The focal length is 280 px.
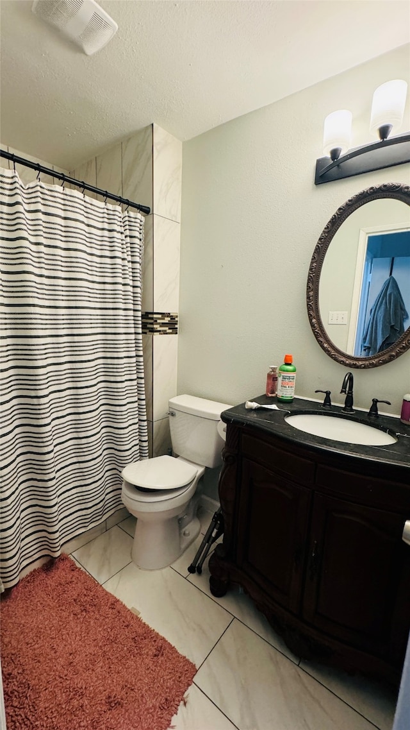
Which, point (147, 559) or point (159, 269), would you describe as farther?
point (159, 269)

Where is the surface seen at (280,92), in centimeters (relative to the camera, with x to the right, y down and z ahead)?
(36, -128, 132)

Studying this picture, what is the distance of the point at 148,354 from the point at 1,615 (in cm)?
135

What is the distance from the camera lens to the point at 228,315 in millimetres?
1635

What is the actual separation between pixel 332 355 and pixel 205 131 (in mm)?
1470

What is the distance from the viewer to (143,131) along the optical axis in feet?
5.36

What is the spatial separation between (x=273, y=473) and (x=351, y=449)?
0.96 feet

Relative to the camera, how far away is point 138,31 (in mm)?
1088

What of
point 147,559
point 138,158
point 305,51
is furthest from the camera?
point 138,158

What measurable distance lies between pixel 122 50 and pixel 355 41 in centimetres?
92

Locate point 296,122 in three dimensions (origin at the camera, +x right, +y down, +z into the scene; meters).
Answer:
(0.43, -1.13, 1.32)

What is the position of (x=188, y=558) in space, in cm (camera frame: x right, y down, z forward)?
(-9, 102, 148)

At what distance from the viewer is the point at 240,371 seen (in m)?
1.62

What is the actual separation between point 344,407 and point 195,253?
1213mm

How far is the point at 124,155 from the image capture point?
1.75m

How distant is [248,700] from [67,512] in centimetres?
106

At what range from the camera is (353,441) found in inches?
43.9

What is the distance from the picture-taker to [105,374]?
1.57 meters

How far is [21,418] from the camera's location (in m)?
1.27

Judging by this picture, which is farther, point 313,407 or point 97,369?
point 97,369

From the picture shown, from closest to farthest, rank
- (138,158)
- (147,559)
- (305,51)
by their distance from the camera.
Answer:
(305,51), (147,559), (138,158)

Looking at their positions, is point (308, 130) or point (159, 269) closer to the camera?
point (308, 130)

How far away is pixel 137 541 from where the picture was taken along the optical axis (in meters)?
1.45
